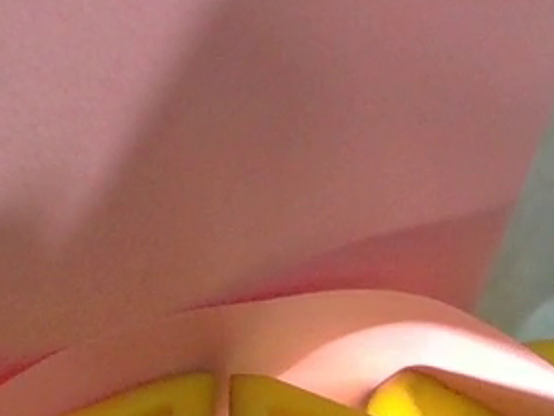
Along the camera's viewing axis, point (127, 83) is 2.5 in out.
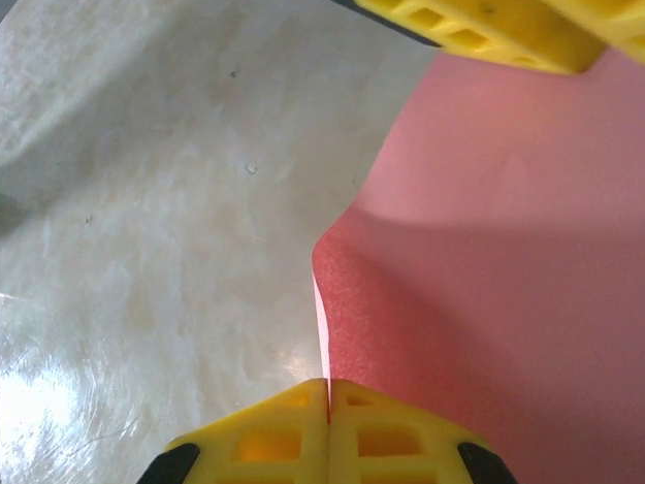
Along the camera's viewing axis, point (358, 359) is 4.0 in out.
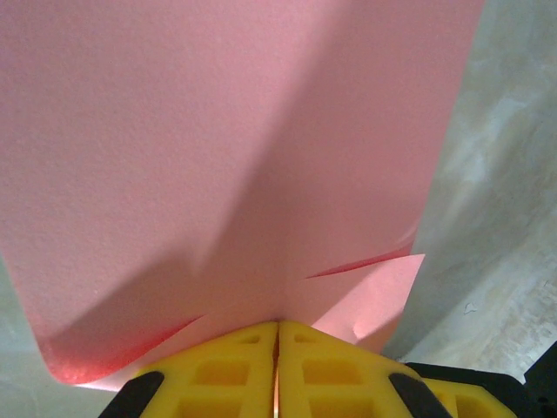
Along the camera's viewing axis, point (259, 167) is 2.6 in out.
